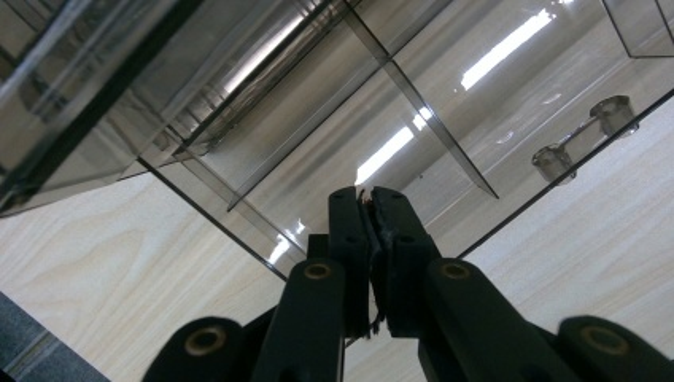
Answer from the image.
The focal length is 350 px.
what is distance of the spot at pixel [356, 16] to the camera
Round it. 15 cm.
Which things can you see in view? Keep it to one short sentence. I see a clear plastic organizer, a pale wood-grain surface, a patch of dark grey floor and my black gripper fingers.
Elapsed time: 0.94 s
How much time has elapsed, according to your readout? 0.94 s
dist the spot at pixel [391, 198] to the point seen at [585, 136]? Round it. 8 cm.
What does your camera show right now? My black gripper is pointed at a clear plastic organizer with dividers, resting on a pale wood-grain surface.
